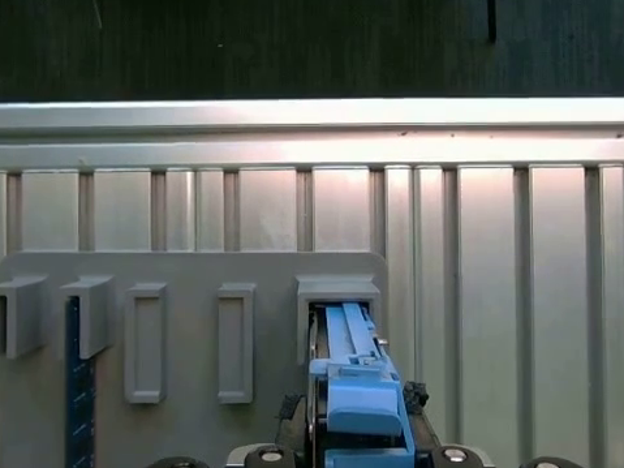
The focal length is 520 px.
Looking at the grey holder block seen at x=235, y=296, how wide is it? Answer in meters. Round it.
Close to 0.02 m.
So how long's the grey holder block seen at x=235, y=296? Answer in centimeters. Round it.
close to 6 cm
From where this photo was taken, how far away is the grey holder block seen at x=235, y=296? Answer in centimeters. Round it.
26 cm, roughly.
